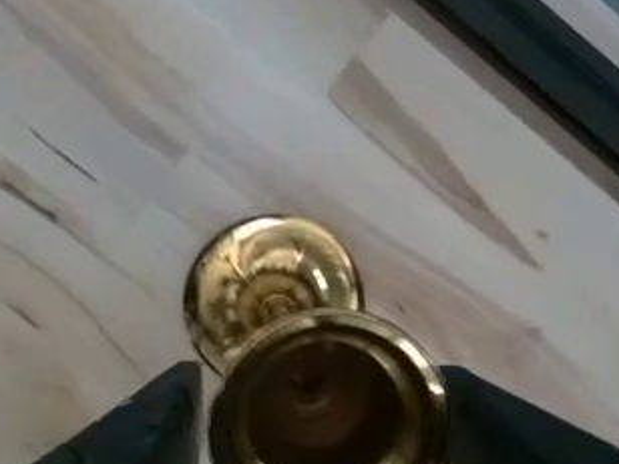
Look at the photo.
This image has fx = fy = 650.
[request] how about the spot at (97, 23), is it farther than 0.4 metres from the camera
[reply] no
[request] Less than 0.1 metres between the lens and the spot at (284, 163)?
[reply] no
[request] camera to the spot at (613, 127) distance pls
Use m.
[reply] 0.257 metres from the camera.
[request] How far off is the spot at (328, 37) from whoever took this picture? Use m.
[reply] About 0.252 metres from the camera.
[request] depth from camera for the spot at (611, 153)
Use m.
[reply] Its depth is about 0.261 metres.
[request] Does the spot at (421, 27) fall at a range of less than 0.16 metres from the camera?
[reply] no
